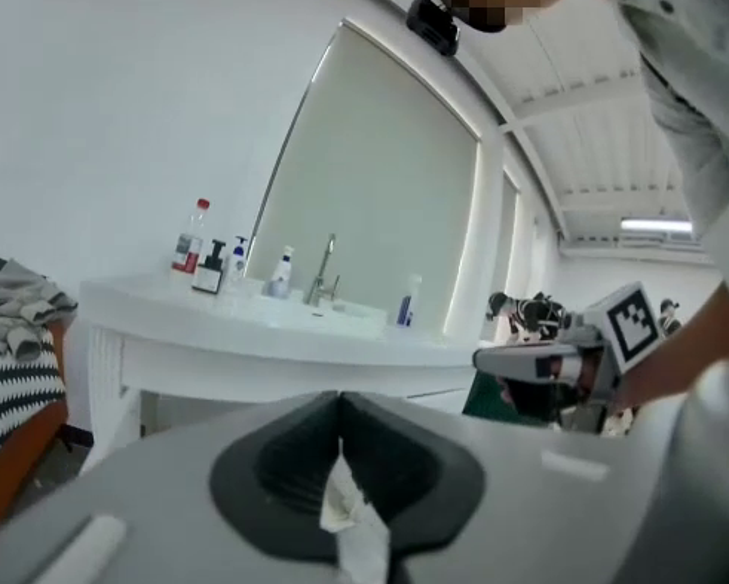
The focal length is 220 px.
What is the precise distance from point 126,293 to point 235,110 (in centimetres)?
79.3

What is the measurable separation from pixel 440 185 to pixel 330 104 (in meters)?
0.882

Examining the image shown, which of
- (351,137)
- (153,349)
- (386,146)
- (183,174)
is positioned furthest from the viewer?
(386,146)

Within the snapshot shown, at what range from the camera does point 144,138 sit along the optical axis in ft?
1.365

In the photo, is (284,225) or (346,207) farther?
(346,207)

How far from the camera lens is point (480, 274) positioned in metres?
1.608

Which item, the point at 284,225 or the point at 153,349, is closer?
the point at 153,349

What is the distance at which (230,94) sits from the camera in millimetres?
544

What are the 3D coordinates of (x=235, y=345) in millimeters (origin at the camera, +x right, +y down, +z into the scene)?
(-157, 68, 244)

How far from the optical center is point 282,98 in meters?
0.658

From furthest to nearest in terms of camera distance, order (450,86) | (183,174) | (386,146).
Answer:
(450,86), (386,146), (183,174)

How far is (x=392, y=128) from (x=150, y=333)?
1448 millimetres

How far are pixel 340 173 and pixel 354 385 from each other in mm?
954

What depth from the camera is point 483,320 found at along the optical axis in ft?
5.572

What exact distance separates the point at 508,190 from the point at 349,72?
2018mm

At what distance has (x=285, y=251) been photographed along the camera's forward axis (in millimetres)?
674

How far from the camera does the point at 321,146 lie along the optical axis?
3.010 feet

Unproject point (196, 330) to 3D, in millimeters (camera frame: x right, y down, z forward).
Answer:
(-191, 47, 214)

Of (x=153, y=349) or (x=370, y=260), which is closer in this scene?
(x=153, y=349)

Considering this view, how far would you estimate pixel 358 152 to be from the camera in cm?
103.2

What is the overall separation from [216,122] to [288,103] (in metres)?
0.299

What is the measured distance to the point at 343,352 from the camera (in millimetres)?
342

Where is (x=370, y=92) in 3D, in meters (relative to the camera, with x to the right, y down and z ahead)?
(0.071, -1.131, 1.019)
